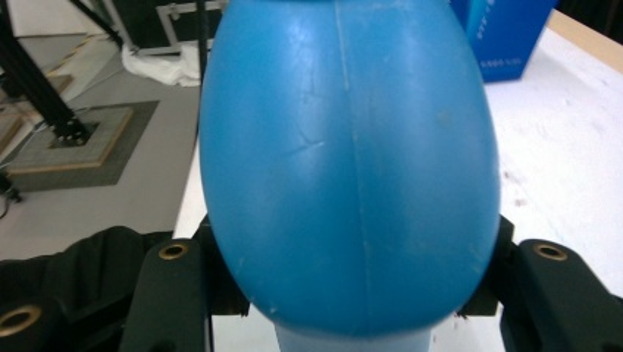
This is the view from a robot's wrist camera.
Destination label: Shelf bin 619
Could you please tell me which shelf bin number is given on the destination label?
Shelf bin 619.
What's the straight distance from the point at (346, 160) over to point (473, 28)?
14.1 inches
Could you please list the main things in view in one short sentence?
A large rounded object is held between dark gripper fingers above a pale surface, with a printed box and some stand-like equipment behind.
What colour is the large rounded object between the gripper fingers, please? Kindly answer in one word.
Blue
How much distance separates the camera from point (247, 321)?
8.3 inches
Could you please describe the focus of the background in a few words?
Slightly soft and blurry.
Is the point at (346, 160) out past 3.8 inches from the camera?
no
